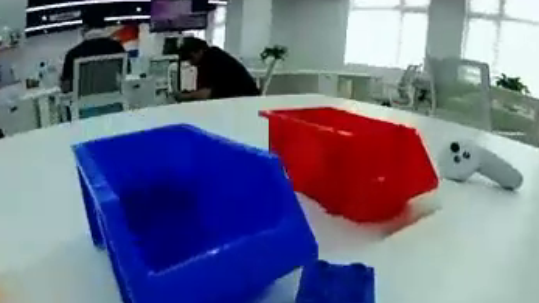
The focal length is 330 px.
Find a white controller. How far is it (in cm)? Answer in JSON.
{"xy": [460, 159], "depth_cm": 43.7}
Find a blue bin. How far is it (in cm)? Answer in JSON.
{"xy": [194, 213], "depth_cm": 28.0}
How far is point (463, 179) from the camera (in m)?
0.438
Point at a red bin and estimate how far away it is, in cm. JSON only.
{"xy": [361, 165], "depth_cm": 28.4}
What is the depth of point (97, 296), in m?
0.174
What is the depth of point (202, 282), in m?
0.150
